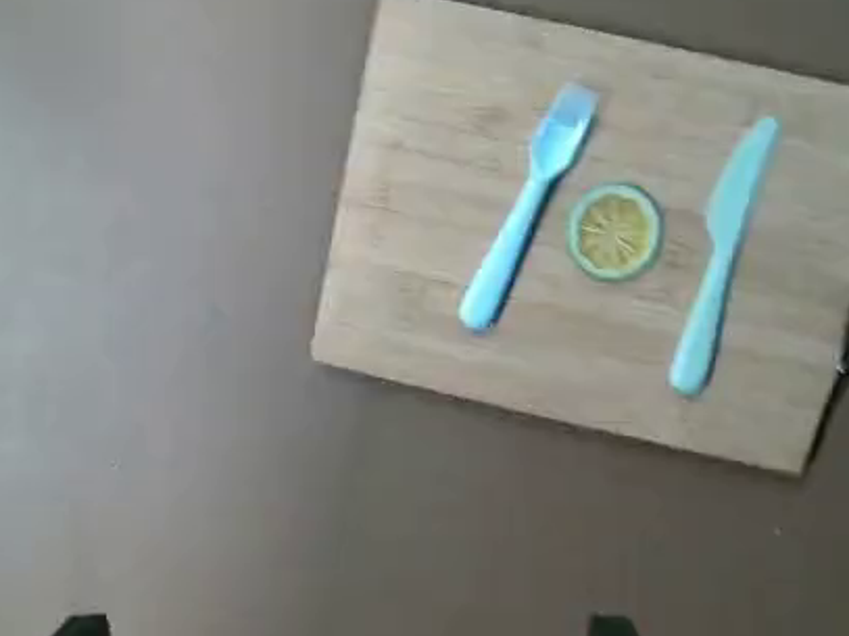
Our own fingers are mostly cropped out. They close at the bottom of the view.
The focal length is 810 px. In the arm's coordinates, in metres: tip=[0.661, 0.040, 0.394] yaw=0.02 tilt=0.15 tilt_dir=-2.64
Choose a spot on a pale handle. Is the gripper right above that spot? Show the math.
Pale handle: pixel (493, 278)
Where the gripper would land: (465, 316)
Offset right in the picture ≈ 0.017 m
Offset up in the picture ≈ 0.025 m
Picture right, in the arm's axes = (cos(yaw), sin(yaw)) = (cos(0.02), sin(0.02)) = (1.000, 0.020)
Picture up, in the arm's axes = (-sin(yaw), cos(yaw)) = (-0.020, 1.000)
Move = offset right × picture right + offset up × picture up = 0.017 × (1.000, 0.020) + 0.025 × (-0.020, 1.000) = (0.017, 0.025) m
Goal = tip + move = (0.661, 0.040) + (0.017, 0.025) = (0.678, 0.065) m
Distance to move = √(0.017² + 0.025²) = 0.030 m
Lined up (within 0.02 m)? 0.030 ≥ 0.02, so no
